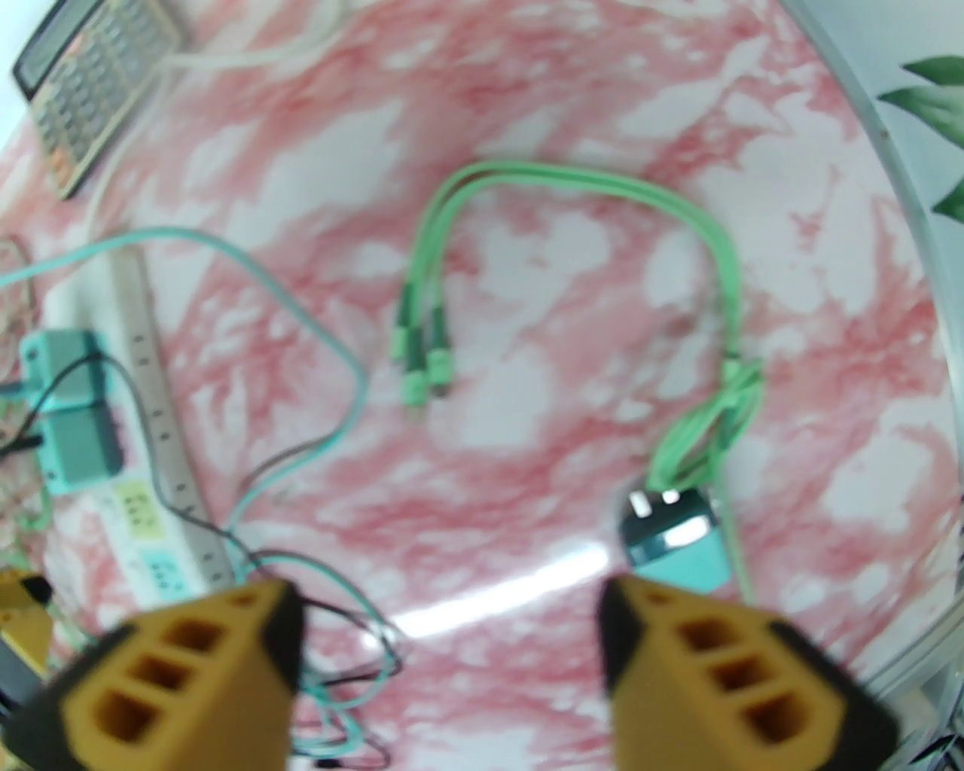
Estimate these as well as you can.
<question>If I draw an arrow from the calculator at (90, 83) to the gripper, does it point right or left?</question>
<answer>right</answer>
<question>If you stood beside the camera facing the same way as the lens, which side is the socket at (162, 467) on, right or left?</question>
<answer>left</answer>
